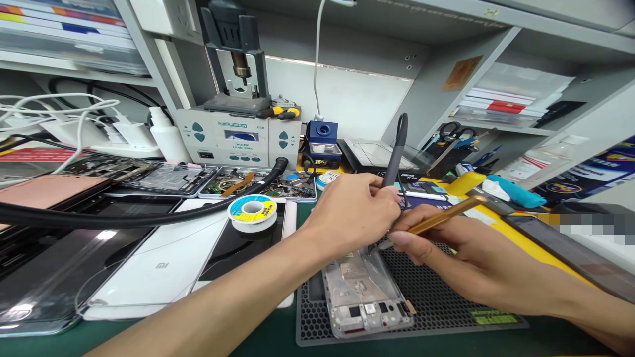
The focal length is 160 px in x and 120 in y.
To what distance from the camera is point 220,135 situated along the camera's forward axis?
25.6 centimetres

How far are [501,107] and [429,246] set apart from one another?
1.379 feet

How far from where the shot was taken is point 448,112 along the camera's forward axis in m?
0.323

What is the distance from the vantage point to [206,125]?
0.248 metres

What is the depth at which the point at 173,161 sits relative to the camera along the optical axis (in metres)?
0.285

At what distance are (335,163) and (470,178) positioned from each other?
0.280 meters

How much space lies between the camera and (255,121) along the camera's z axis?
246 mm

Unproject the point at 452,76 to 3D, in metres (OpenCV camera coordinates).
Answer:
(0.269, -0.265, 0.310)

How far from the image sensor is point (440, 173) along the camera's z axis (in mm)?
411

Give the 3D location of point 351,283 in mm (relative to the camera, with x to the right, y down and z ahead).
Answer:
(37, 140, 161)

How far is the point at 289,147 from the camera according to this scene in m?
0.282

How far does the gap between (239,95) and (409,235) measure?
1.173 feet

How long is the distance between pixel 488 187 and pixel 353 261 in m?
0.412

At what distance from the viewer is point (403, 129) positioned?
0.196 m

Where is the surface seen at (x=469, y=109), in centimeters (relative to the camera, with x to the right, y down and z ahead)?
(30.7, -18.2, 31.6)

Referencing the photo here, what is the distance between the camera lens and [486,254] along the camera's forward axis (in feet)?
0.356
